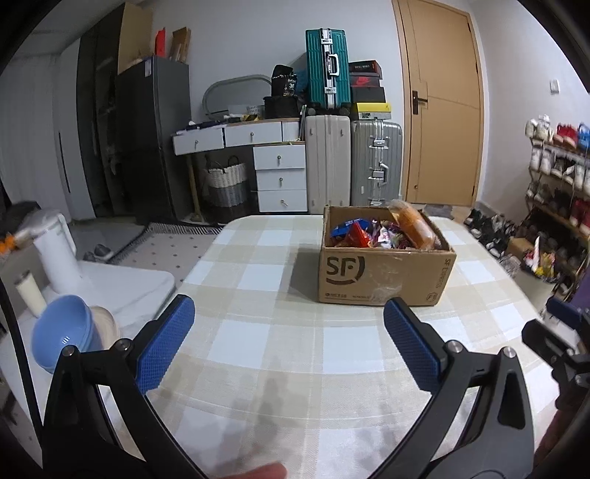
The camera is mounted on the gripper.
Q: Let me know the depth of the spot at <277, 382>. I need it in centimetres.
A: Approximately 23.3 cm.
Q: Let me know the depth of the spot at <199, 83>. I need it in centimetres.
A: Approximately 185.5 cm.
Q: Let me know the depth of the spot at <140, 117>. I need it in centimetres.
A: Approximately 159.3 cm.
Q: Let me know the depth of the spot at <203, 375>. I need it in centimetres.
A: Approximately 23.9 cm.
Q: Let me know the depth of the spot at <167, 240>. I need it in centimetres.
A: Approximately 182.6 cm.
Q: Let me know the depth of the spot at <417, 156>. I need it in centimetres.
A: Approximately 205.5 cm.
